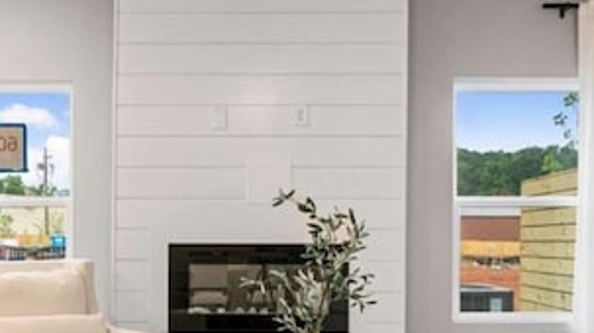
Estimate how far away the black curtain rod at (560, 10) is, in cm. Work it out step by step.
Edge pixels: (541, 7), (579, 6)
Physical size ≈ 22.2 cm
Apparent size = √((579 - 541)² + (7 - 6)²) = 38 px
Focal length ≈ 710 px
Distance from the camera = focal length · physical size / apparent size = 710 · 22.2 / 38 = 414.8 cm
